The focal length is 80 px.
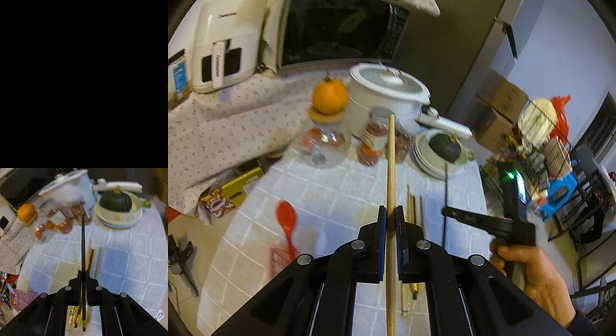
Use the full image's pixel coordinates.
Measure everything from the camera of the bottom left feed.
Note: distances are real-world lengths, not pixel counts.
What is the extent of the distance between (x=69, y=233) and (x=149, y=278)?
0.32 metres

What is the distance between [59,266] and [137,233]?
0.927 feet

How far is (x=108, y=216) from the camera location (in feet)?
0.68

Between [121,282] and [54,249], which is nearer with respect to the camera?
[121,282]

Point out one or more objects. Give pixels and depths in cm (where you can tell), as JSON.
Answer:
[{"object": "dark green squash", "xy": [116, 201], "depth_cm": 16.8}, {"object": "pink perforated basket", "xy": [21, 299]}, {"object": "thin black chopstick", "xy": [83, 242]}]

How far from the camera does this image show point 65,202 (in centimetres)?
21.6

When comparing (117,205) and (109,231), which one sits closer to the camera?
(117,205)

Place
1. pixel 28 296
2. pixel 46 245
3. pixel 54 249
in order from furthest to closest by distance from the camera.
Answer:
pixel 46 245 → pixel 54 249 → pixel 28 296

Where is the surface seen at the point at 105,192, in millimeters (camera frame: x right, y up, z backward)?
(64, 182, -186)

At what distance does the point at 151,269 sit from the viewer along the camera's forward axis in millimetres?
156

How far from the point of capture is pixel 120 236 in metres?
0.23

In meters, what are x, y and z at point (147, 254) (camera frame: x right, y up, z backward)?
(0.181, -0.008, -0.176)

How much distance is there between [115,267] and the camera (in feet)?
0.65

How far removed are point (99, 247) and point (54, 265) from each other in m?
0.17

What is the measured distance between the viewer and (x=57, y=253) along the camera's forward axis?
0.28m

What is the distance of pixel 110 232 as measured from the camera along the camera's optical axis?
245 millimetres

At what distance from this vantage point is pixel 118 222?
201 mm

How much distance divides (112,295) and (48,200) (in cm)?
28.8
